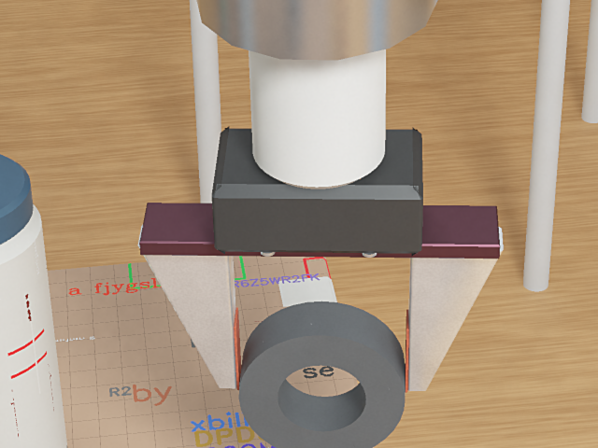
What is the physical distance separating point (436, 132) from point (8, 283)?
1.63 meters

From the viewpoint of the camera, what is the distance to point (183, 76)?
2402 millimetres

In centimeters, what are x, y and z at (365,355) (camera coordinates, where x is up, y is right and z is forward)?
(-4.6, 2.4, 63.2)

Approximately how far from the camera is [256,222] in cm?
58.7

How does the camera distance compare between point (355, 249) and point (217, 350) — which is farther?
point (217, 350)

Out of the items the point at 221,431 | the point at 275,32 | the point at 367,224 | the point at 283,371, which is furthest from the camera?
the point at 221,431

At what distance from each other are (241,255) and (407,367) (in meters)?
0.08

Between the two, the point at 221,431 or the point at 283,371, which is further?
the point at 221,431

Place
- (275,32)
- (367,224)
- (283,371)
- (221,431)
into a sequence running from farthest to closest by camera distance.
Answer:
(221,431)
(283,371)
(367,224)
(275,32)

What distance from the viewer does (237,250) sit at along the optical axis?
1.954 ft

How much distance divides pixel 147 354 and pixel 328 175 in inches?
10.86

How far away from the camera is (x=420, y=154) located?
598 millimetres

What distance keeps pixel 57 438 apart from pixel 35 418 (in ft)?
0.07

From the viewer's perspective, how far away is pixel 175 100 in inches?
92.43

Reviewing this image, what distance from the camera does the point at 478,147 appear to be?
7.344 feet

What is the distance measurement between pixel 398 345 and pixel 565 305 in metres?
1.33

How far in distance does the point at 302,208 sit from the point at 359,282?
142.2 centimetres

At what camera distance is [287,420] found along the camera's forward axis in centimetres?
65.3

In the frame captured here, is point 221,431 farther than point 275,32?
Yes

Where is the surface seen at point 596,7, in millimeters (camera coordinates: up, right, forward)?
(265, 365, 2194)

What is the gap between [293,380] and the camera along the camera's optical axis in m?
0.81

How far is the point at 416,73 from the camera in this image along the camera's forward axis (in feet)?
7.87

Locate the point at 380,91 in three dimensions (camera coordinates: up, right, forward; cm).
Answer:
(4.2, 2.6, 56.8)
